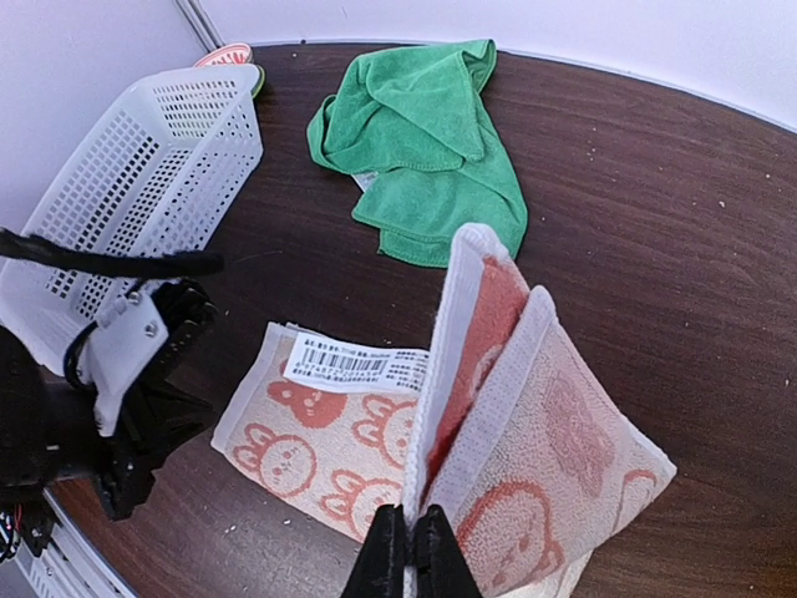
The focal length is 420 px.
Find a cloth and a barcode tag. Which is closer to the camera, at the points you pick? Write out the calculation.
Cloth: at (407, 118), depth ≈ 37.9 cm
Barcode tag: at (321, 364), depth ≈ 32.2 cm
Depths: 32.2 < 37.9
Closer to the camera: barcode tag
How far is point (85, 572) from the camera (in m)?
0.28
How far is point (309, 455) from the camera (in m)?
0.29
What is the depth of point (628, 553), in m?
0.22
